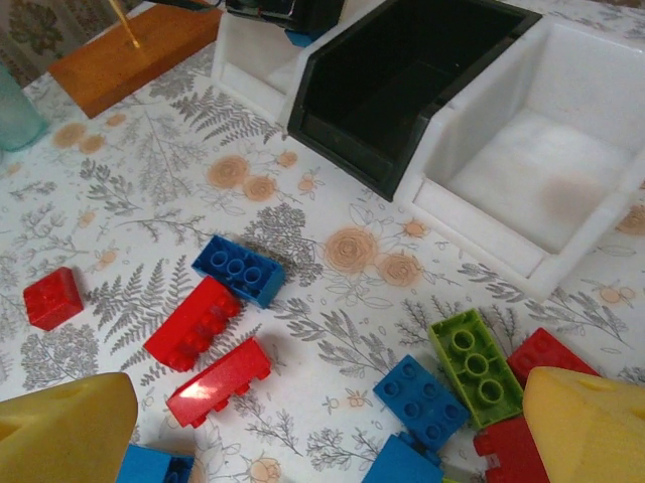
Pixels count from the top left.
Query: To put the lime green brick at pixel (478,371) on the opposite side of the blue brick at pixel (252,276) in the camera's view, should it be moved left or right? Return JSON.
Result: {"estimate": "left"}
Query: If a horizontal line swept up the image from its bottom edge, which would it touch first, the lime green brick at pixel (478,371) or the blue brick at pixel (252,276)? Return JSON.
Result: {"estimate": "the lime green brick"}
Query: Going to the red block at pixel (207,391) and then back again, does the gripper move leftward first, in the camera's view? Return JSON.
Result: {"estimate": "yes"}
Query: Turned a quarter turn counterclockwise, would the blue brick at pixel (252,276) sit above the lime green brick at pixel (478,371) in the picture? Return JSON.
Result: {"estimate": "no"}
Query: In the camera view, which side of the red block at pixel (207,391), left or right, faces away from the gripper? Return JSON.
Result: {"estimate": "left"}
